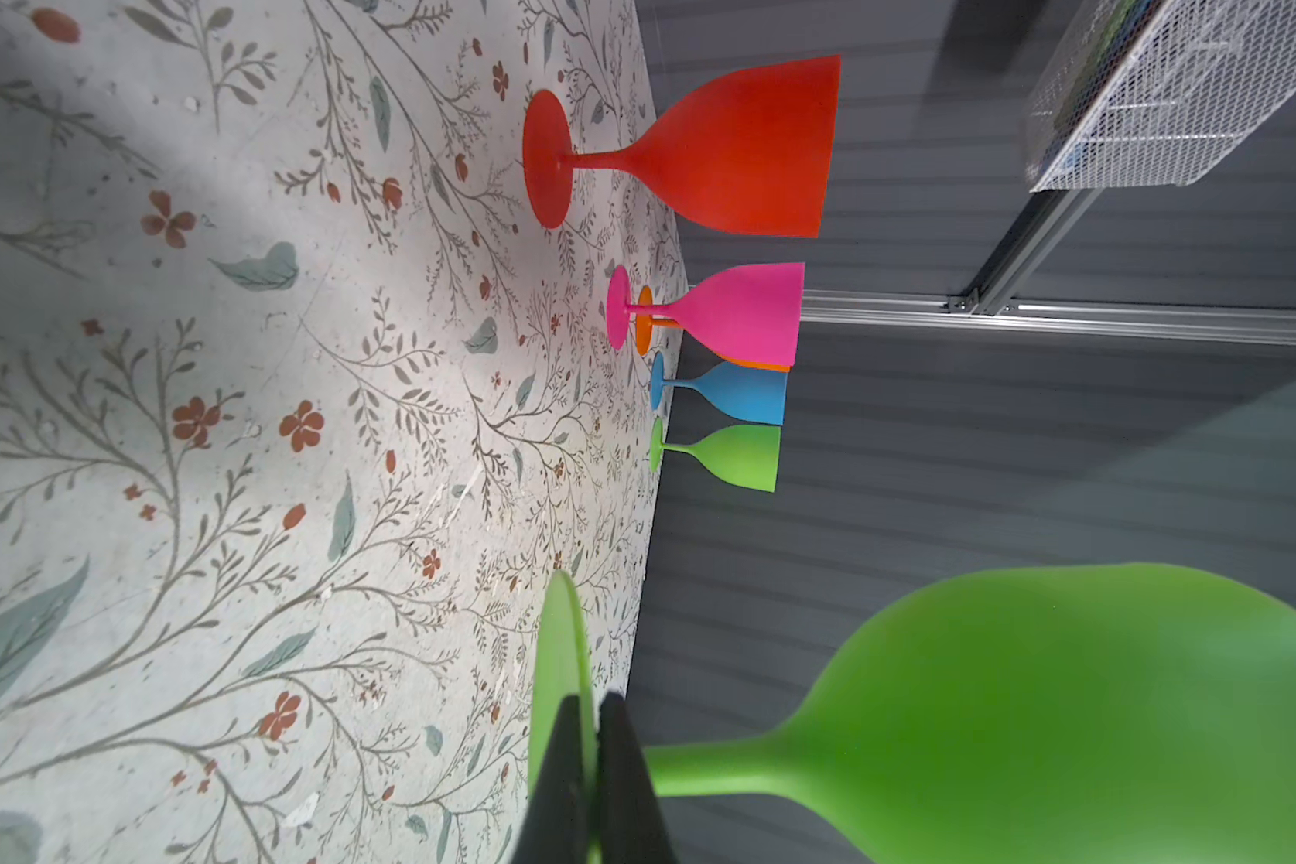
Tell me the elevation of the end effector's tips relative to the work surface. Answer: ~126 millimetres
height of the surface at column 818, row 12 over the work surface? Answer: ~155 millimetres
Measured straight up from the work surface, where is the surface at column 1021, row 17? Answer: ~320 millimetres
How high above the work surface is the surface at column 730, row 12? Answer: ~76 millimetres
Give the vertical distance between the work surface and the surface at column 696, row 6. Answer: ~44 millimetres
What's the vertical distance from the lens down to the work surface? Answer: ~152 millimetres
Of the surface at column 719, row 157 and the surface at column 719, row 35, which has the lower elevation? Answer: the surface at column 719, row 35
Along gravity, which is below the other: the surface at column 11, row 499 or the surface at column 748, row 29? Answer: the surface at column 11, row 499
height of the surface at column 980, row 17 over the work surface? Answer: ~289 millimetres
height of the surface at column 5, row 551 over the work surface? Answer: ~0 millimetres
